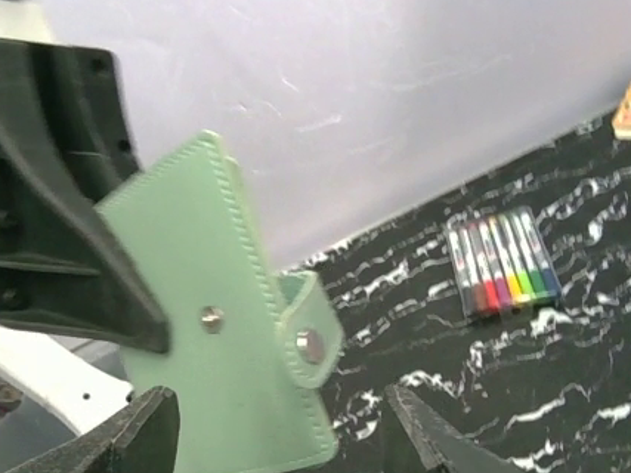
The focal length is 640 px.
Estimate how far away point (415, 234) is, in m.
0.812
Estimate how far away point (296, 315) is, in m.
0.189
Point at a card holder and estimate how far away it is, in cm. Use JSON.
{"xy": [246, 365], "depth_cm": 19.8}
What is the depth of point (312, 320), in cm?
19.6
